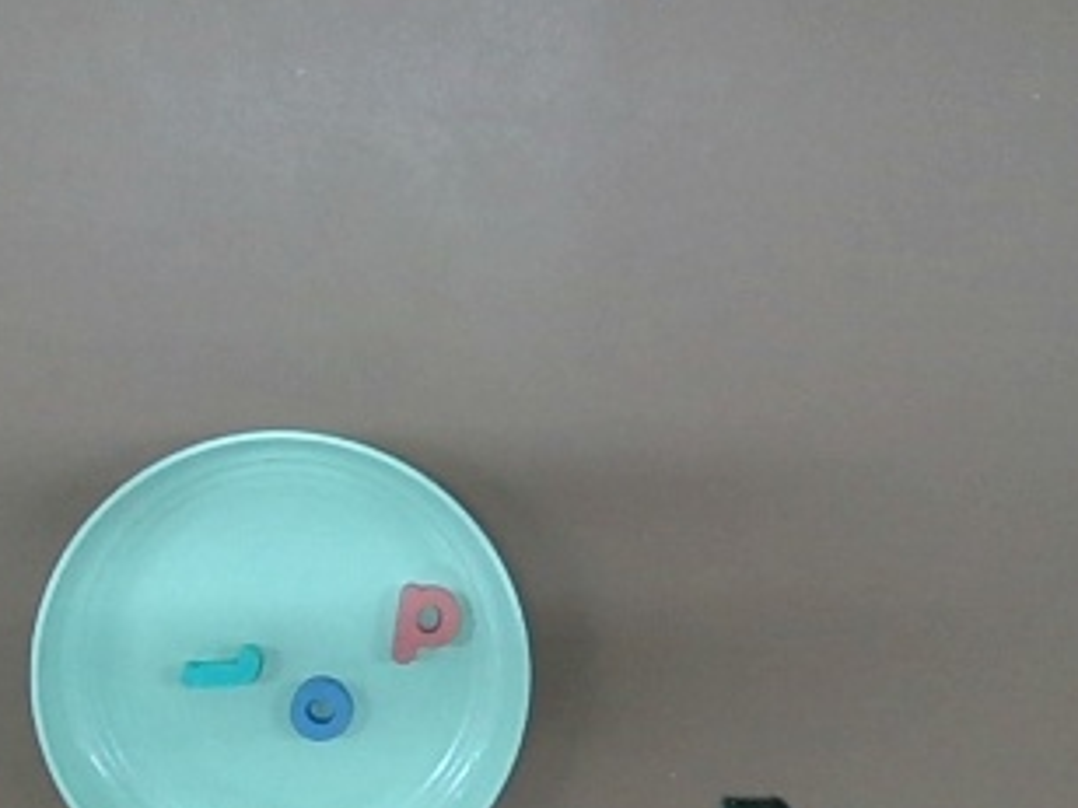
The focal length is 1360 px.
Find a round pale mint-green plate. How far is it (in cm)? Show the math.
Location: (281, 543)
Edge pixels: (33, 675), (530, 675)
Apparent size = 530 − 33 = 497 px
Real size ≈ 19.7 cm
Depth = focal length × real size ÷ apparent size = 1360 × 19.7 ÷ 497 = 53.9 cm
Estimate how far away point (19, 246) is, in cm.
55.4
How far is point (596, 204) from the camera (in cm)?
55.7
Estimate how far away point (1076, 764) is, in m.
0.57
